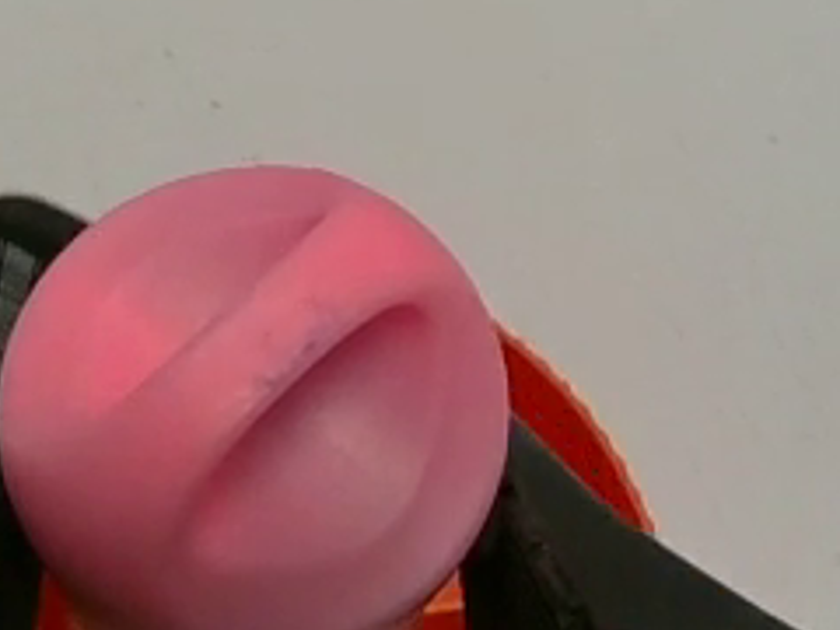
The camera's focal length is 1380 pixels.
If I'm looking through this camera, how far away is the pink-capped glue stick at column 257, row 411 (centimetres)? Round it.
11
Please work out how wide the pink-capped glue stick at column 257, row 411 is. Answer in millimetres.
43
